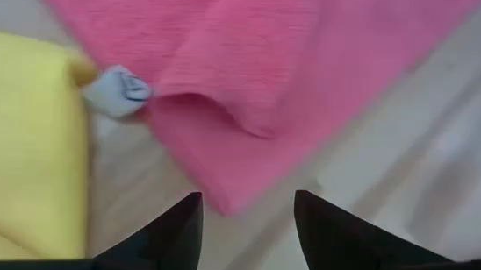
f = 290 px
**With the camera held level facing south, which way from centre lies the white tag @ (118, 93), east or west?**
east

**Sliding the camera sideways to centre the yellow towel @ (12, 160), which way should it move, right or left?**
left

